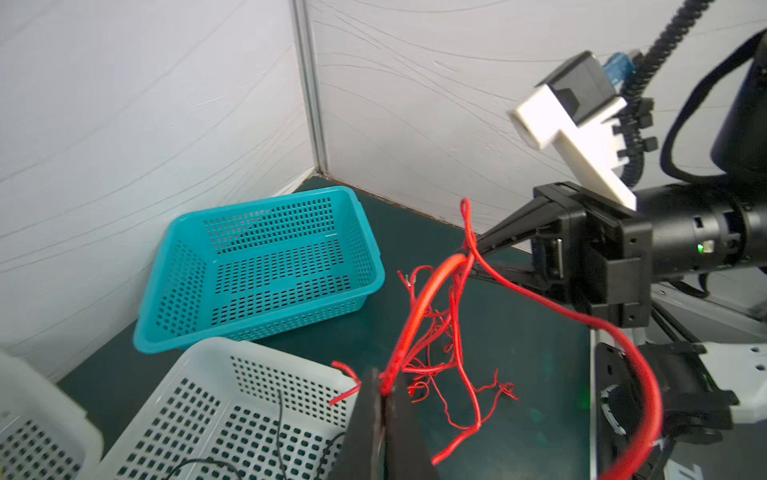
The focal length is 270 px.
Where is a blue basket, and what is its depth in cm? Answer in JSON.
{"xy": [265, 267], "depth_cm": 56.6}
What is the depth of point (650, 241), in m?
0.152
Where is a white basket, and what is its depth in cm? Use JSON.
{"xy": [211, 411], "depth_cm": 37.0}
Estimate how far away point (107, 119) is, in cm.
37.8
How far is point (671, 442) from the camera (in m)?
0.342
